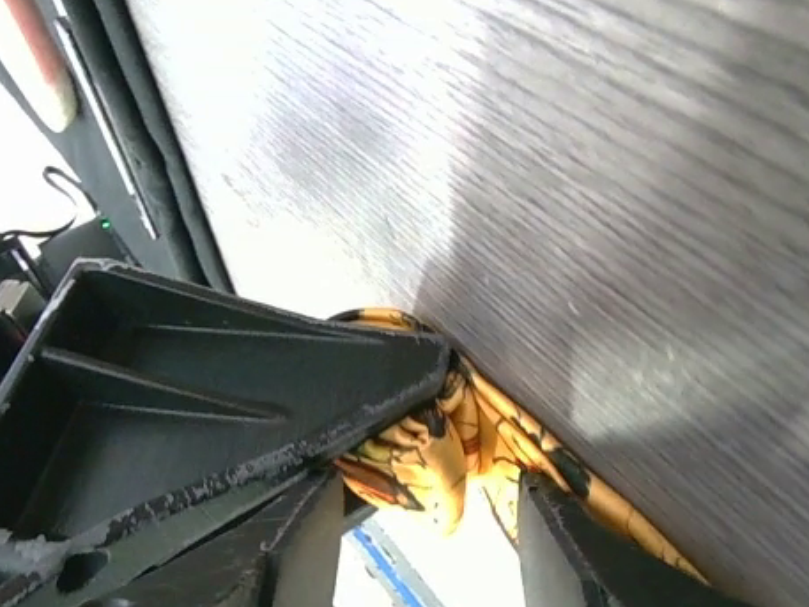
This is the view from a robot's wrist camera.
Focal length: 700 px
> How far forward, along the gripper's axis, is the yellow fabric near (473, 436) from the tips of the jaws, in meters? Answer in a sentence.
The axial distance from the jaws to the yellow fabric near (473, 436) is 0.009 meters.
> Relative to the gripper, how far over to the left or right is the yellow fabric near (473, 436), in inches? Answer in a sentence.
I need to move sideways to line up with the yellow fabric near (473, 436), and the move is 0.4 inches to the right.
